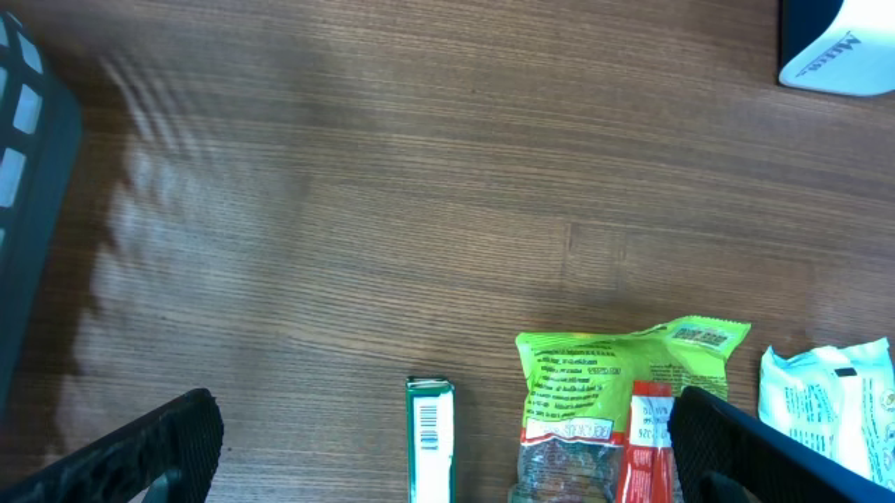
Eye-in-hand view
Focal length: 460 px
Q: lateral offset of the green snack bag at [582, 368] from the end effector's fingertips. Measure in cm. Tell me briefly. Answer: Should be 7.1 centimetres to the right.
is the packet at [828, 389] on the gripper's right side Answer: yes
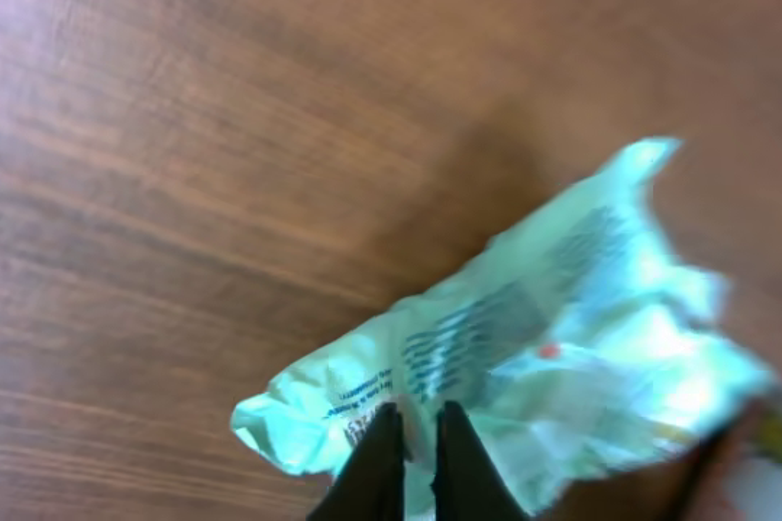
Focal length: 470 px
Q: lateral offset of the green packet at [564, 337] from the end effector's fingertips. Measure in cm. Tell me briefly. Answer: Should be 3.2 centimetres to the right.
